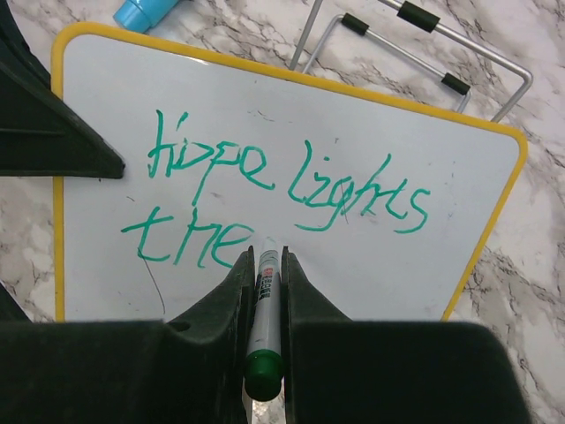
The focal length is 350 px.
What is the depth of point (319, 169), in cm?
21.9
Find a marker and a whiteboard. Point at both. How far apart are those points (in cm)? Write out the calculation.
Marker: pixel (263, 371), depth ≈ 7.9 cm
Whiteboard: pixel (383, 189), depth ≈ 23.0 cm
Gap in the image plane ≈ 8.8 cm
Depth gap = 23.0 − 7.9 = 15.1 cm
Total distance = √(gap in the image plane² + depth gap²) = √(8.8² + 15.1²) = 17.5 cm
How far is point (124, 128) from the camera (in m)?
0.193
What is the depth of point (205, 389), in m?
0.056
